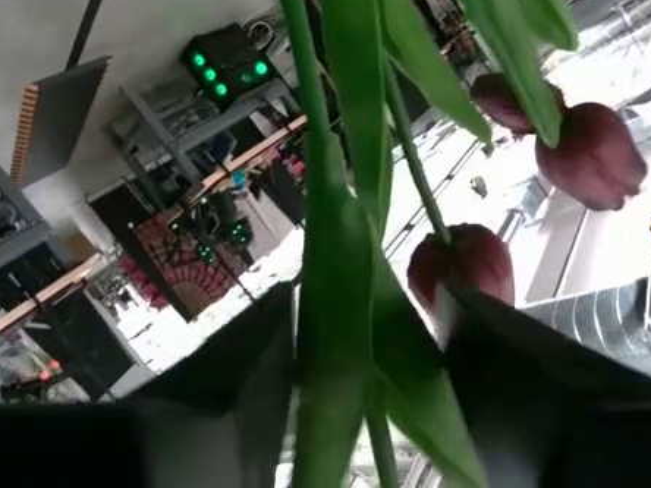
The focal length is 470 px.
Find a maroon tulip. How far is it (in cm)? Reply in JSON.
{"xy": [493, 94], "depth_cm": 18.2}
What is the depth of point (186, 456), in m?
0.045
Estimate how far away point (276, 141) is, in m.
3.461
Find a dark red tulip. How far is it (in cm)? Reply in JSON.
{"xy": [594, 166], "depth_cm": 17.0}
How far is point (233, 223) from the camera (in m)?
3.498
